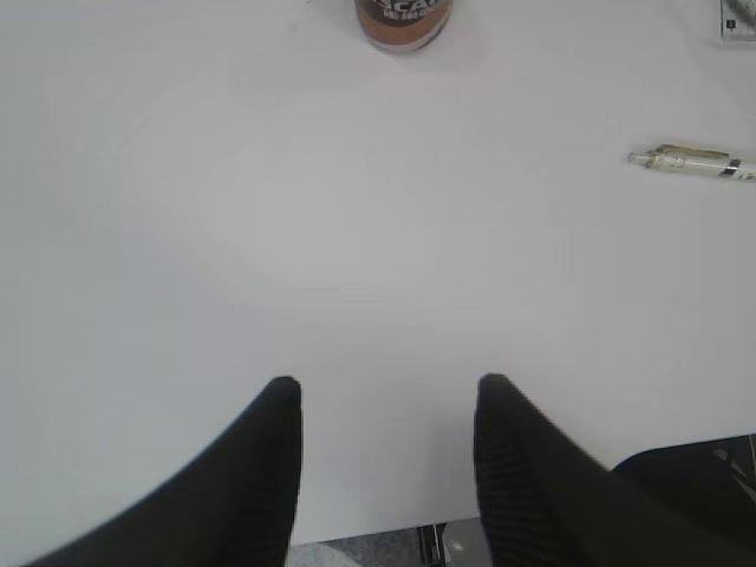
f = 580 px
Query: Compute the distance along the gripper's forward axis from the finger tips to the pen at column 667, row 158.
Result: 24.6 centimeters
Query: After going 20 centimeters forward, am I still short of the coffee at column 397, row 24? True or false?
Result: True
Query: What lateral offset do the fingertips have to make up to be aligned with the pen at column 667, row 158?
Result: Right: 16.7 centimeters
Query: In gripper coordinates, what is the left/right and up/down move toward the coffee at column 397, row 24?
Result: Right: 0.6 centimeters, up: 8.1 centimeters
